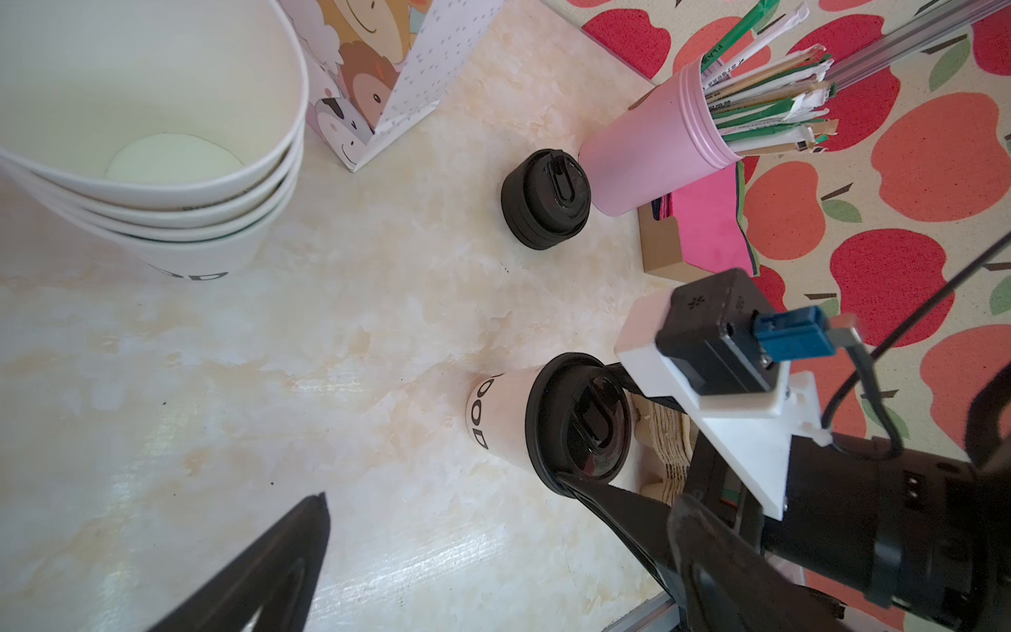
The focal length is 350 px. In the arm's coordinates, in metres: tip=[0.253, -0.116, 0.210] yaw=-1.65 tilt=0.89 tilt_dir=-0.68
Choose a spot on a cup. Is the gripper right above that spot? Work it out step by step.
Cup: pixel (501, 419)
Where the gripper would land: (340, 439)
Offset right in the picture ≈ 0.092 m
Offset up in the picture ≈ 0.013 m
Picture right, in the arm's axes = (cos(yaw), sin(yaw)) = (cos(-1.65), sin(-1.65)) = (-0.079, -0.997)
Picture up, in the arm's axes = (-sin(yaw), cos(yaw)) = (0.997, -0.079)
Move = offset right · picture right + offset up · picture up = 0.092 · (-0.079, -0.997) + 0.013 · (0.997, -0.079) = (0.006, -0.093) m
Target = tip + move = (0.253, -0.116) + (0.006, -0.093) = (0.259, -0.209) m
Length of the move = √(0.006² + (-0.093)²) = 0.093 m
Lined up (within 0.02 m)? 0.093 ≥ 0.02, so no
